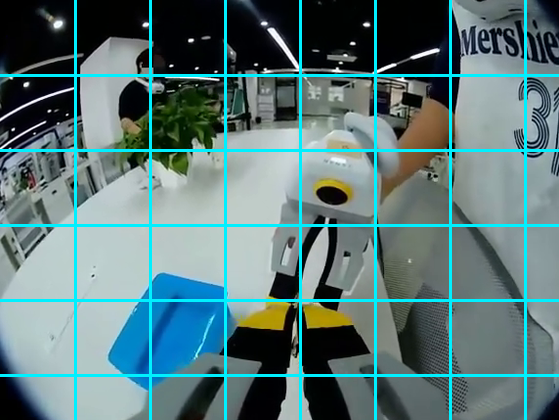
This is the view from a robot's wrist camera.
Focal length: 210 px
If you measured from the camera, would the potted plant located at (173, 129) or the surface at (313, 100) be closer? The potted plant located at (173, 129)
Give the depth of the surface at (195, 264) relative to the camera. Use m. 0.353m
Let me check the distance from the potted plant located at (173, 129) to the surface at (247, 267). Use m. 0.446m
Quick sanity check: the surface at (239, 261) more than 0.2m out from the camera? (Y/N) Y
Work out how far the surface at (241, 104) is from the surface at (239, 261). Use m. 1.655m
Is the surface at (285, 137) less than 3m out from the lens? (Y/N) Y
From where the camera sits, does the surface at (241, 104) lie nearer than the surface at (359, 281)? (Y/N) N
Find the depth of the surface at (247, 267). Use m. 0.347m
